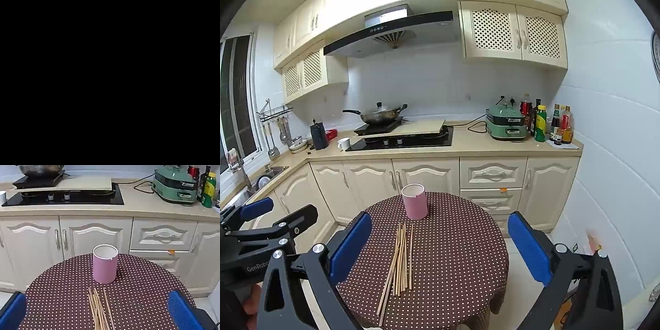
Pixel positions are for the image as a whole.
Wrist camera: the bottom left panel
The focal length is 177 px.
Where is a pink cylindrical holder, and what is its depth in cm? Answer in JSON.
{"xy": [105, 264], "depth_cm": 54.7}
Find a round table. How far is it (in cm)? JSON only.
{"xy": [148, 323], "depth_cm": 45.4}
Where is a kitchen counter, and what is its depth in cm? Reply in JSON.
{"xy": [142, 210], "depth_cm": 92.1}
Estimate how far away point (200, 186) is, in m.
1.069
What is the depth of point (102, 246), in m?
0.599
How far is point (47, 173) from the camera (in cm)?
103.5
